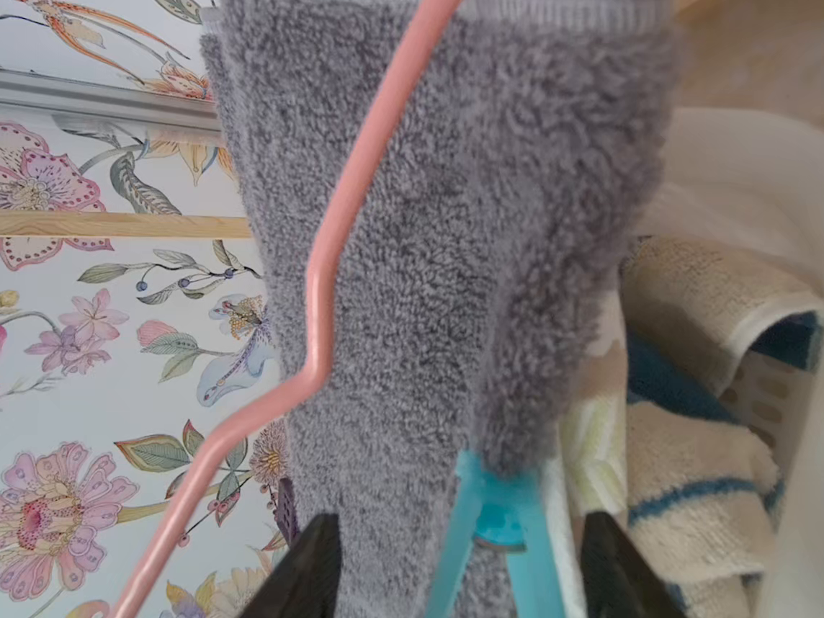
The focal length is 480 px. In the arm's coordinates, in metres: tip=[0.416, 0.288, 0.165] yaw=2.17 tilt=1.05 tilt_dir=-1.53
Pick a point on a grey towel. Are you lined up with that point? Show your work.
Grey towel: at (425, 292)
Going straight down, the gripper lands at: (666, 476)
Error right in the picture ≈ -0.014 m
Error up in the picture ≈ 0.047 m
Picture right, in the arm's axes = (cos(yaw), sin(yaw)) = (cos(2.17), sin(2.17)) = (-0.564, 0.826)
Picture up, in the arm's axes = (-sin(yaw), cos(yaw)) = (-0.826, -0.564)
Move = error right · picture right + error up · picture up = -0.014 · (-0.564, 0.826) + 0.047 · (-0.826, -0.564) = (-0.031, -0.038) m
Goal = tip + move = (0.416, 0.288) + (-0.031, -0.038) = (0.385, 0.250) m
Distance to move = √((-0.031)² + (-0.038)²) = 0.049 m
Lined up (within 0.02 m)? 0.049 ≥ 0.02, so no
